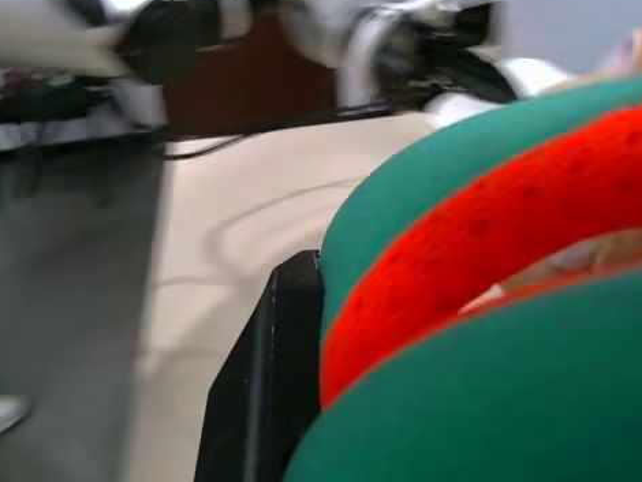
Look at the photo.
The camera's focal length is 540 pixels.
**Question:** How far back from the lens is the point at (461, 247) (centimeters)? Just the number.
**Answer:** 6.2

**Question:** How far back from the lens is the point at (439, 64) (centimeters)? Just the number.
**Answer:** 33.3

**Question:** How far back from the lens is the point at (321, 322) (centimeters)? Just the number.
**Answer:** 7.0

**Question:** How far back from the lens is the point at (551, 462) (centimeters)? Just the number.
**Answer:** 4.6

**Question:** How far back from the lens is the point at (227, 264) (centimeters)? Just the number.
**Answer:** 42.2

